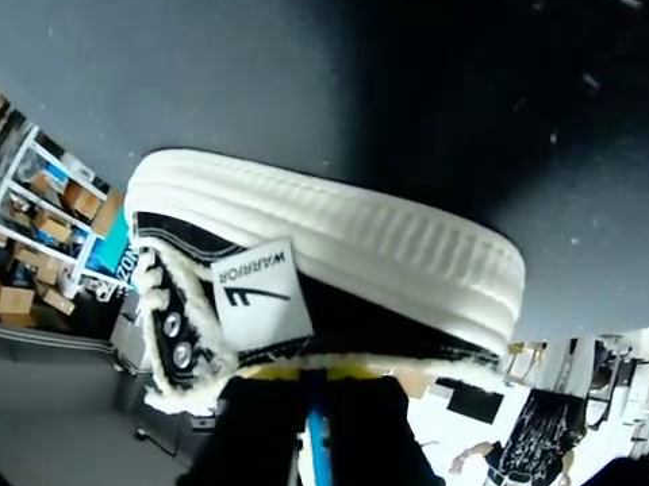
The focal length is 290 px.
**Question:** Where along the depth axis is the surface at (x=92, y=313), counting from the camera, in meters?
**Answer:** 2.94 m.

**Question:** please estimate depth for the surface at (x=287, y=208)
Answer in meters.
**Answer:** 0.11 m.

**Question:** Taking depth into account, what's the distance between the surface at (x=139, y=354) and the surface at (x=156, y=65), in meters?
**Answer:** 4.54 m.

**Question:** Tell me whether the surface at (x=139, y=354) is closer to the camera than the surface at (x=103, y=289). (Y/N)
**Answer:** N.

**Question:** Is the surface at (x=156, y=65) farther from the camera than the surface at (x=126, y=412), or is it the other way around?
**Answer:** The surface at (x=126, y=412).

